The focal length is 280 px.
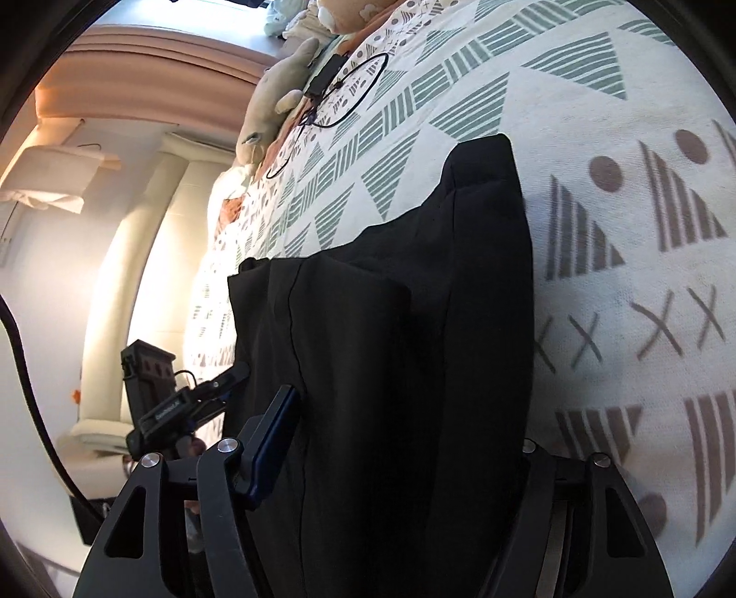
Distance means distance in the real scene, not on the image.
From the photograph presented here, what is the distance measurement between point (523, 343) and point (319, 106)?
0.545 m

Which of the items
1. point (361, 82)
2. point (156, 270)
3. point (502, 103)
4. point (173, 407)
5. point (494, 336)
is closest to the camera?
point (494, 336)

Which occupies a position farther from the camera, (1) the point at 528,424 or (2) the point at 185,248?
(2) the point at 185,248

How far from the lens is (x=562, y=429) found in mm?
67

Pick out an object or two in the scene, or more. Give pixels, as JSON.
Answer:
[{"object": "garment", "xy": [414, 299]}]

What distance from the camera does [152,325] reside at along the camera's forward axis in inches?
39.77

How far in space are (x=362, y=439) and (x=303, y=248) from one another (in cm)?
23.5

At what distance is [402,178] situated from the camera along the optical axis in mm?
171

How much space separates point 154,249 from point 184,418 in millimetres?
1349

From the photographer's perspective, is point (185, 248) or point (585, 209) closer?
point (585, 209)

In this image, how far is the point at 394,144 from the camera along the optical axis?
0.623 ft

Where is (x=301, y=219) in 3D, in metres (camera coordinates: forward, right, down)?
(0.316, -0.084, -0.115)

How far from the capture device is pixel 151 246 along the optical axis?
3.520ft

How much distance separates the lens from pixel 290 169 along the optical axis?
43.1cm

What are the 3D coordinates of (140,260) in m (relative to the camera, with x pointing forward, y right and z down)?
(1.027, -1.136, -0.275)

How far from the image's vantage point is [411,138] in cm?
17.4

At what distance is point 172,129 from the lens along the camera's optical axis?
3.653 ft

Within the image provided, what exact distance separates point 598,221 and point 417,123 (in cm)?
15.5
